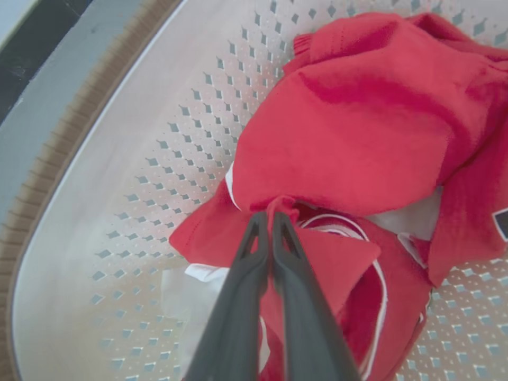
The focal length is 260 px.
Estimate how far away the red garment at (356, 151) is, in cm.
14.3
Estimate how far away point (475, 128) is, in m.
0.14
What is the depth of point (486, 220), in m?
0.14
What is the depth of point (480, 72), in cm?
12.2
